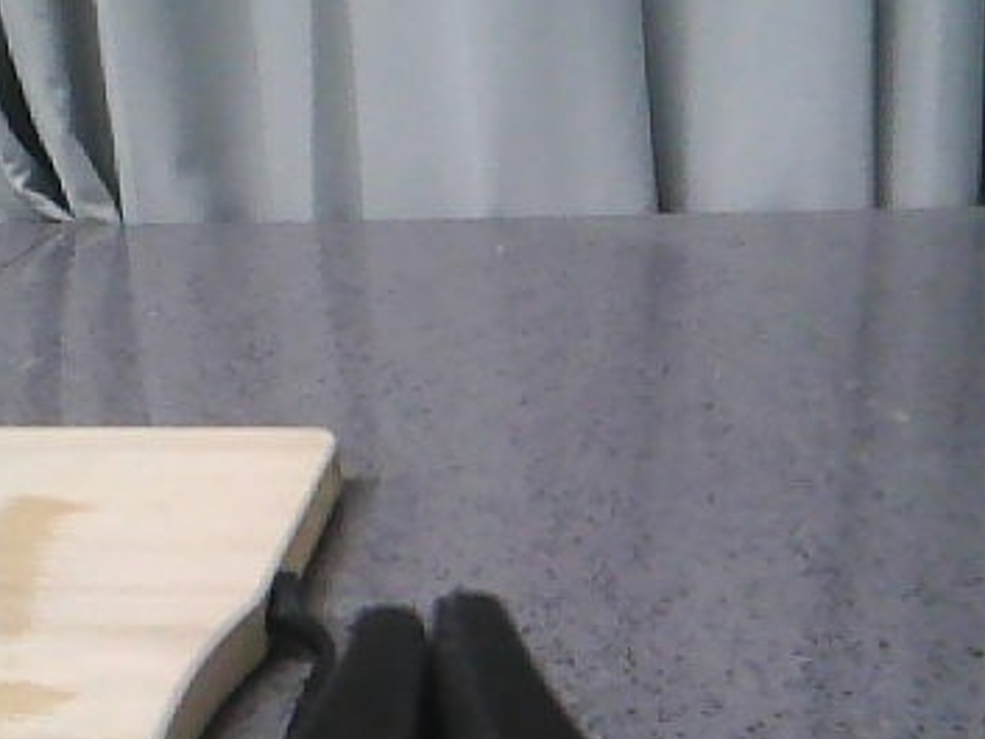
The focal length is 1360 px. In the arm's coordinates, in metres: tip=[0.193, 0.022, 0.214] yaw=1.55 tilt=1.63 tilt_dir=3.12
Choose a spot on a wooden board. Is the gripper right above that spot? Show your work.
Wooden board: pixel (113, 559)
Where the gripper would land: below the picture
Offset right in the picture ~ -0.085 m
Offset up in the picture ~ 0.205 m
Picture right, in the arm's axes = (cos(yaw), sin(yaw)) = (cos(1.55), sin(1.55)) = (0.021, 1.000)
Picture up, in the arm's axes = (-sin(yaw), cos(yaw)) = (-1.000, 0.021)
Move = offset right * picture right + offset up * picture up = -0.085 * (0.021, 1.000) + 0.205 * (-1.000, 0.021) = (-0.207, -0.081) m
Goal = tip + move = (0.193, 0.022) + (-0.207, -0.081) = (-0.014, -0.059) m
Length of the move = sqrt((-0.207)**2 + (-0.081)**2) = 0.222 m
Lined up (within 0.02 m)? 0.222 >= 0.02, so no
